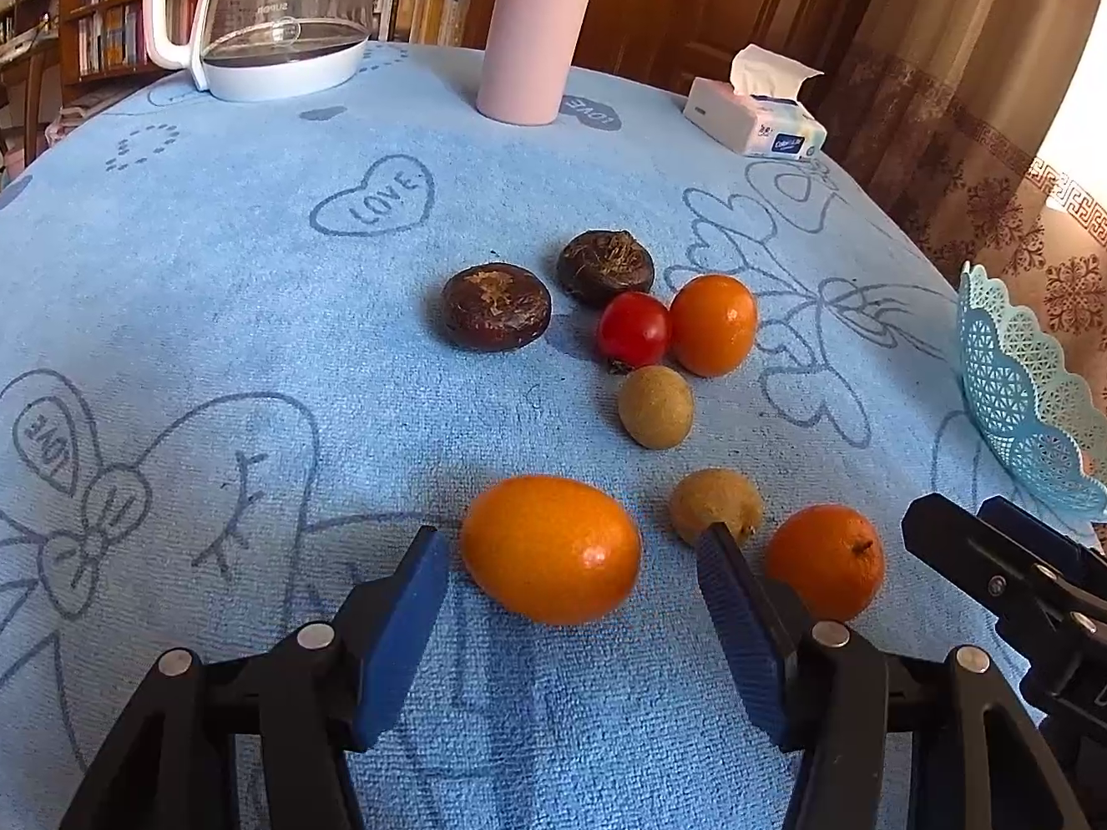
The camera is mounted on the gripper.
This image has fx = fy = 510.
versus the cherry tomato at (x=635, y=323), the tissue box at (x=751, y=127) in camera depth: farther
Along the image's vertical axis, the tissue box at (x=751, y=127) is displaced from the cherry tomato at (x=635, y=323) in this direction: up.
